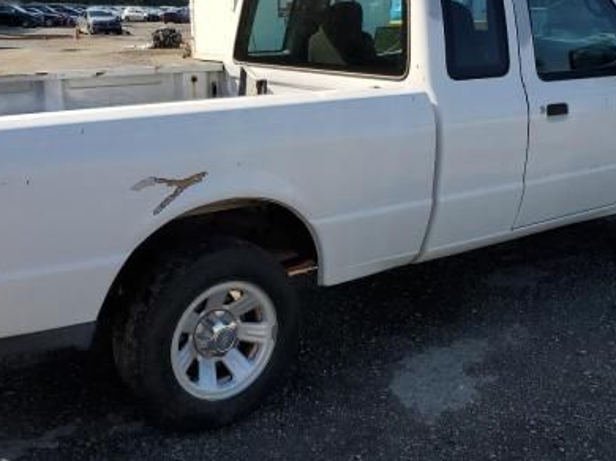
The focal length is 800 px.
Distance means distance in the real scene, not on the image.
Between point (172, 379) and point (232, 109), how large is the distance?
43.9 inches

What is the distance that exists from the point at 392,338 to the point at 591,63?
1.90 metres

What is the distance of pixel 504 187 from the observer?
4.12 m

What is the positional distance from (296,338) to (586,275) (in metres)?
2.58

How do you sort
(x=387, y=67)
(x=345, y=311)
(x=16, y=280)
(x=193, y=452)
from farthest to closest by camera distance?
(x=345, y=311) → (x=387, y=67) → (x=193, y=452) → (x=16, y=280)

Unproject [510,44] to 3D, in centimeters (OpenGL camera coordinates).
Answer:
(104, 95, -409)

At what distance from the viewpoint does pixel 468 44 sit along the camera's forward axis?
12.9ft

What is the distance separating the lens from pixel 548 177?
14.3ft

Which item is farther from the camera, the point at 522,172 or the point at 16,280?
the point at 522,172

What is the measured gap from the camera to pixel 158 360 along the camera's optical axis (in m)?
3.19

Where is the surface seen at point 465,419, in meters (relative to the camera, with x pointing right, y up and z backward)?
(0.69, -0.83, -3.59)

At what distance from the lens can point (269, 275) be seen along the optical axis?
3398mm

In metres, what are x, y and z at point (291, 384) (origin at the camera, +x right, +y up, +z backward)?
(-0.08, -0.74, -3.88)

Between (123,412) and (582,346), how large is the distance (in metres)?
2.40

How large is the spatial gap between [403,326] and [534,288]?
1082mm

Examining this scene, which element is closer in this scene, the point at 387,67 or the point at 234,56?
the point at 387,67

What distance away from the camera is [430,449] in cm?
336

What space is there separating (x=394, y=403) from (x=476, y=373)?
533mm

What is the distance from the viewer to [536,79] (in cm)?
417

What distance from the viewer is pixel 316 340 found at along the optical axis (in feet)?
14.3

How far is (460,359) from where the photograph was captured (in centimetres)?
416

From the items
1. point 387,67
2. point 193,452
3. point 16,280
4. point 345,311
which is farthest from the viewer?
point 345,311

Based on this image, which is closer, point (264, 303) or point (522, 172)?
point (264, 303)
